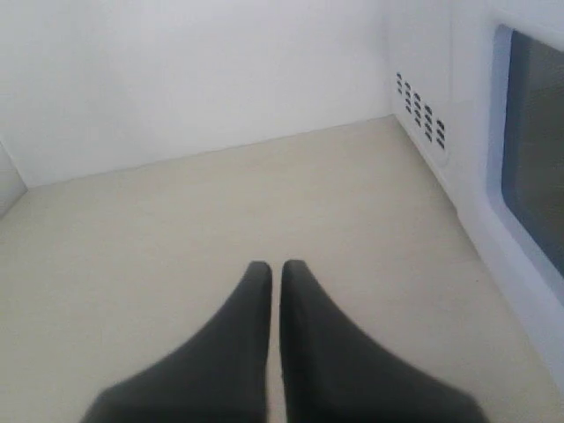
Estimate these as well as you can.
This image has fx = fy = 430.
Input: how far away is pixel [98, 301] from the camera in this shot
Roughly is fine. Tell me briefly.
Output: Pixel [98, 301] sits about 44 centimeters away.
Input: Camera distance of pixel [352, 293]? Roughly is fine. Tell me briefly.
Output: 37 centimeters from the camera.
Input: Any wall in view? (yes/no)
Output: Yes.
